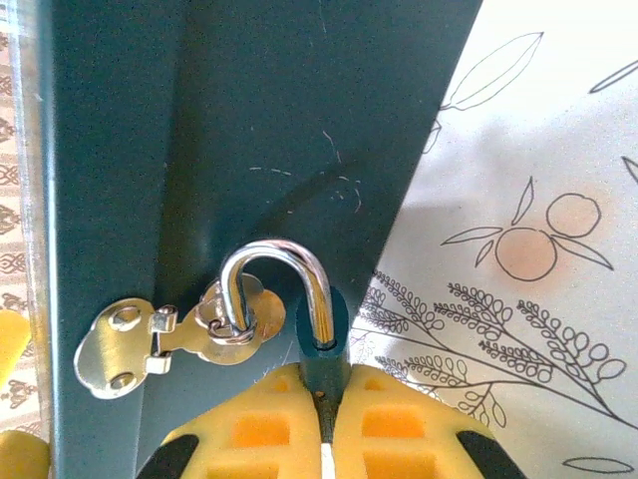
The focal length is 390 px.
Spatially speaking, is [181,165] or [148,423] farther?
[148,423]

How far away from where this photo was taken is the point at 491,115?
7.9cm

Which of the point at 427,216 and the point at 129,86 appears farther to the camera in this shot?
the point at 427,216

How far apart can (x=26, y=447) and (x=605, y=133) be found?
6.13 inches

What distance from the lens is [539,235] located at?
73mm

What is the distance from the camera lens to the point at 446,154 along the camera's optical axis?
8.8 centimetres

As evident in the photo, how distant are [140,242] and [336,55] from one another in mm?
50

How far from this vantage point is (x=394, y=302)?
102mm

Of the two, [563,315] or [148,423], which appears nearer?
[563,315]

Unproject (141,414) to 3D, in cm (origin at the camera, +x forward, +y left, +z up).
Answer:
(9.5, 4.4, -4.3)

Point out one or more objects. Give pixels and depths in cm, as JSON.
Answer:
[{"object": "dark blue-grey padlock", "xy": [324, 344], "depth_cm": 8.2}, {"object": "night-sky print box", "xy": [199, 130], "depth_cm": 6.7}, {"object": "silvery hasp", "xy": [150, 339], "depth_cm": 8.1}]

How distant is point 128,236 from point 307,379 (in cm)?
4.4

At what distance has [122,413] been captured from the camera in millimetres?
91

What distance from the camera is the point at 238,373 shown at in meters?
0.11

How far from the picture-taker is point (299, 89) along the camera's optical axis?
7.2 cm

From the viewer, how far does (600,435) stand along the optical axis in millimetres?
67

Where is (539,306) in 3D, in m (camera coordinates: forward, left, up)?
(0.074, -0.042, -0.013)

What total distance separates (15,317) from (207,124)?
178mm
